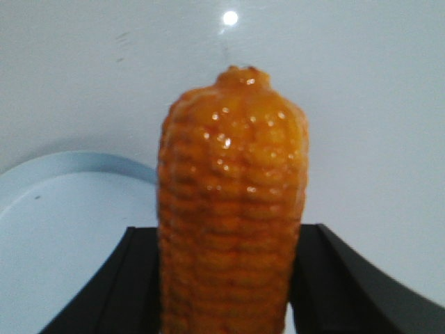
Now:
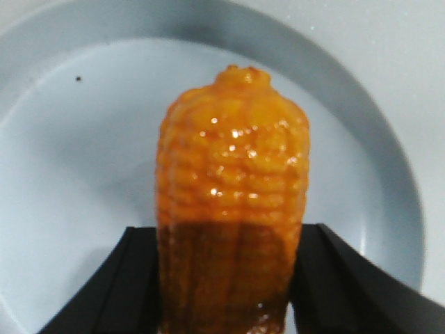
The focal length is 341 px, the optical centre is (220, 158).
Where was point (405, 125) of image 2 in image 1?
hidden
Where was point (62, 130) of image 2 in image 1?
[19, 225]
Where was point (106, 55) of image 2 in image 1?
[46, 179]
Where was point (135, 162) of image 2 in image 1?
[63, 240]
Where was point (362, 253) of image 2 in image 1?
hidden
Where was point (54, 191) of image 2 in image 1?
[12, 265]
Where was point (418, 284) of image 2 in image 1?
hidden
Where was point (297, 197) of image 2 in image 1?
moved
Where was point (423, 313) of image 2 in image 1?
on the gripper
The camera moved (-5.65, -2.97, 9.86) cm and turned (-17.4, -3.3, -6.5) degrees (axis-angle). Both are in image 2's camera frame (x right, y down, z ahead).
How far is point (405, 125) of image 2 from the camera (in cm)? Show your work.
Match in image 1: hidden, so can't triangulate
Depth ~ 12.9 cm
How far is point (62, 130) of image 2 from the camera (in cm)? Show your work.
Match in image 1: (19, 225)
Lens distortion: small
Corrected for the turn = (19, 225) rotated by (17.4, 3.3, 6.5) degrees = (45, 99)
Parallax in y = 99 - 130 = -31 px
Pixels from centre = 99 - 158 = -59 px
Depth = (focal length * move down - pixels from centre * move ahead) / parallax = (341 * (-2.97) - (-59) * 9.86) / (-31) = (-1012.77 - (-581.74)) / (-31) = -431.03 / (-31) = 13.9 cm
